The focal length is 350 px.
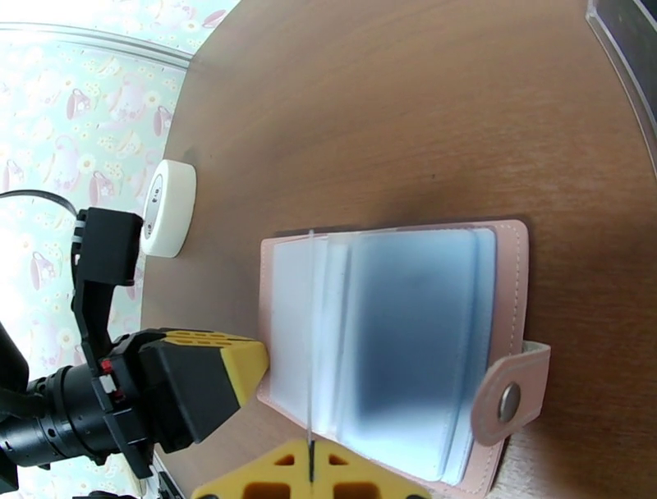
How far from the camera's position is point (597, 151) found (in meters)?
0.084

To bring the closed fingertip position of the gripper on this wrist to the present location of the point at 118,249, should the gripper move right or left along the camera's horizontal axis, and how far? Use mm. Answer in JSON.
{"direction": "left", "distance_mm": 110}

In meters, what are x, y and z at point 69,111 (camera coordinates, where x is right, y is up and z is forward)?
(-0.469, 0.295, 0.441)

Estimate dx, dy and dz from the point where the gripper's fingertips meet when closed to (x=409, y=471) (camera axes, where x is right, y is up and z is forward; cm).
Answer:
(3.5, -3.8, 3.8)

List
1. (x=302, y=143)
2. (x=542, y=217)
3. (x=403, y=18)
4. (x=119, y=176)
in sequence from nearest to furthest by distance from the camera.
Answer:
(x=542, y=217)
(x=403, y=18)
(x=302, y=143)
(x=119, y=176)

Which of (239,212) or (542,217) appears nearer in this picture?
(542,217)

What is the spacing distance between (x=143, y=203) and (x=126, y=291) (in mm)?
163

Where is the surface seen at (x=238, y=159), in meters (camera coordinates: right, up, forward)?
(-0.073, 0.096, 0.281)

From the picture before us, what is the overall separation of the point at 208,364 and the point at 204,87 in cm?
40.0

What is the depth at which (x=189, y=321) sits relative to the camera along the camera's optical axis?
0.328m

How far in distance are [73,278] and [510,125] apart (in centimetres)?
22.8

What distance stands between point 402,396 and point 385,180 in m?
0.097

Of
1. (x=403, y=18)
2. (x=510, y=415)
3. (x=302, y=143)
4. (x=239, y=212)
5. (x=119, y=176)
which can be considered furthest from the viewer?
(x=119, y=176)

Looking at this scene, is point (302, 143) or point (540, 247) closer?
point (540, 247)

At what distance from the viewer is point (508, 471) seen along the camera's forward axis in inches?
3.82

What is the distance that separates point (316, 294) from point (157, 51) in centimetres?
65.3

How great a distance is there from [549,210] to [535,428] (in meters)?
0.077

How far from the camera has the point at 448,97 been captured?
0.436 ft

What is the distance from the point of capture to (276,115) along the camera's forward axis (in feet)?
0.796

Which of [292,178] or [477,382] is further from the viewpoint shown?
[292,178]

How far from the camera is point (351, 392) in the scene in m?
0.152

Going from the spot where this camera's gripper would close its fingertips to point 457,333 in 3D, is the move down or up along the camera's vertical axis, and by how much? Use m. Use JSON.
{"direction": "up", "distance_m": 0.026}

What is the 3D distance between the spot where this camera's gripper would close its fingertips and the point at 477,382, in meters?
0.058

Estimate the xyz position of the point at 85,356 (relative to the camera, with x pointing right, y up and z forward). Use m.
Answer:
(-0.127, -0.045, 0.146)

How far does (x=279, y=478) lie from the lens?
6.6 cm

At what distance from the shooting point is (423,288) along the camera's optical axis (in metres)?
0.131

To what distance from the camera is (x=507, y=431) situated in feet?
0.260
